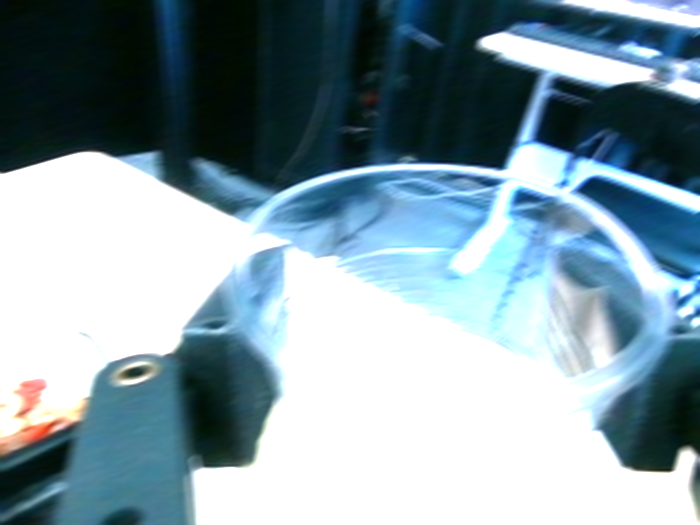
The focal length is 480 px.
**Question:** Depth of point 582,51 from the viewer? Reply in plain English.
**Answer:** Point 582,51 sits about 125.7 centimeters away.

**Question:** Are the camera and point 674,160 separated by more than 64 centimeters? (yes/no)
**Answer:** yes

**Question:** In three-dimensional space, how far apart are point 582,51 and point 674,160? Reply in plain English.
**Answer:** About 44.3 centimeters.

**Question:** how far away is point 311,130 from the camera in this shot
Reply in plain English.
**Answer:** 152.7 centimeters.

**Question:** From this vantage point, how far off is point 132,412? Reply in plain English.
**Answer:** Point 132,412 sits about 6.0 centimeters away.

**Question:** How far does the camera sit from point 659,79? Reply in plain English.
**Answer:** It's about 111.8 centimeters away.

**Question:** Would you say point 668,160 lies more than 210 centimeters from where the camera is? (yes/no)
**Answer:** no

